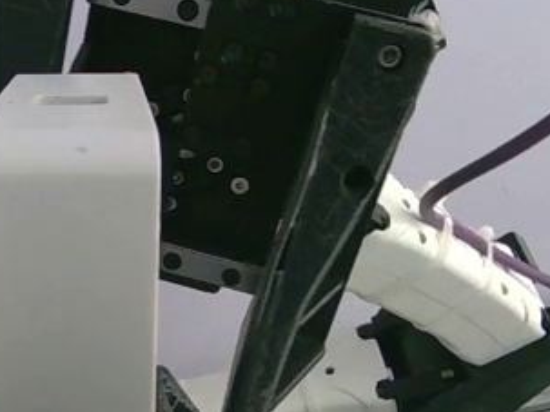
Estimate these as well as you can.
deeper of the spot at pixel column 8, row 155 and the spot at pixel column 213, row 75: the spot at pixel column 213, row 75
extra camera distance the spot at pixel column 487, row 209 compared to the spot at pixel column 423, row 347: 41cm
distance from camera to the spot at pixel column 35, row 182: 8cm
